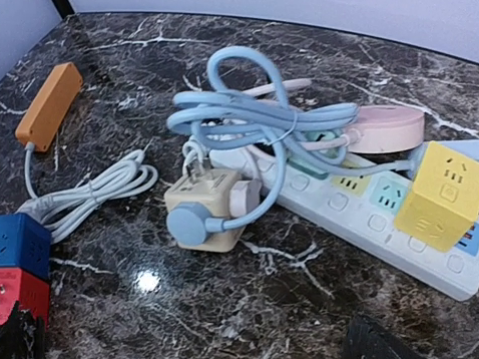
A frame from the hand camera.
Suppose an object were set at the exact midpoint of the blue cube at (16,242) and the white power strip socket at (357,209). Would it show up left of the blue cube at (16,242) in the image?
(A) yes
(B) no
(B) no
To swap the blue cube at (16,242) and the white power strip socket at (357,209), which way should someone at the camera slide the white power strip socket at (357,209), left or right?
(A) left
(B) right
(A) left
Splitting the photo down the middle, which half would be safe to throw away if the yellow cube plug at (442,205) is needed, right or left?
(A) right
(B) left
(B) left
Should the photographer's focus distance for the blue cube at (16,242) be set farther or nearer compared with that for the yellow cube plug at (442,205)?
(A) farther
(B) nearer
(A) farther
